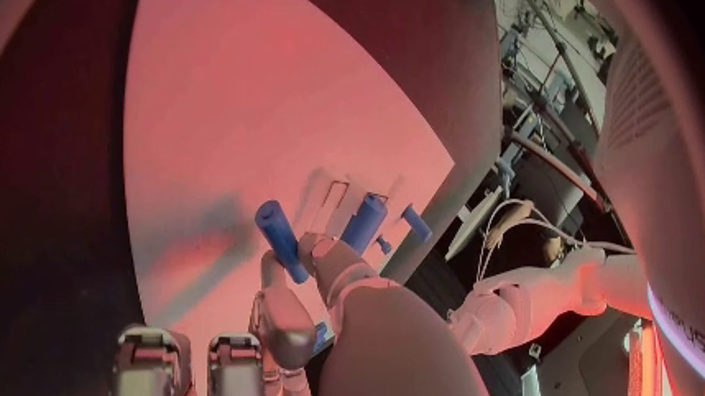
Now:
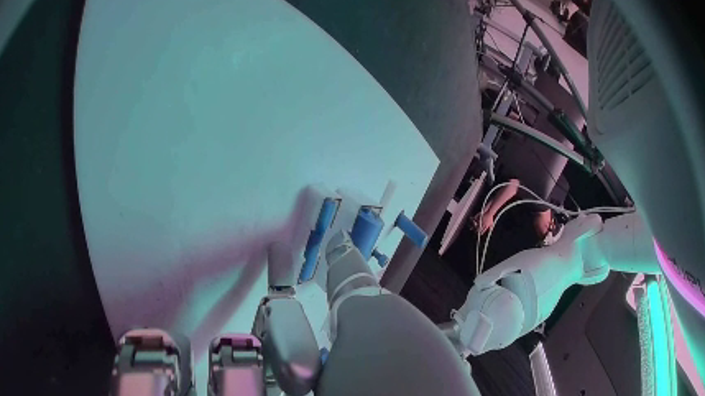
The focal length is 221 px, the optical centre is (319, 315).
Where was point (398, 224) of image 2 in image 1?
[405, 216]
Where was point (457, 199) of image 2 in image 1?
[469, 208]
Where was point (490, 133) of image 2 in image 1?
[510, 151]
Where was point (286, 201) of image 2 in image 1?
[301, 178]
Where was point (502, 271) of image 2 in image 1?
[500, 282]
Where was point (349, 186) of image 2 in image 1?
[358, 173]
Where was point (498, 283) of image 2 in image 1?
[496, 292]
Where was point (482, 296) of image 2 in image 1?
[478, 301]
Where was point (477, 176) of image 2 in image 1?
[492, 190]
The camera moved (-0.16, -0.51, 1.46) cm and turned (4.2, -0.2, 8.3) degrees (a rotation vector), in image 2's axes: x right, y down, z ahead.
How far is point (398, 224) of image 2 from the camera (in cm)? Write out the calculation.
Match in image 1: (405, 216)
Lens distortion: too large to triangulate
Depth ≈ 25.1 cm
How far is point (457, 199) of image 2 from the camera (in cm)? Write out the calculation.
Match in image 1: (469, 208)
Lens distortion: too large to triangulate
Depth ≈ 135.5 cm
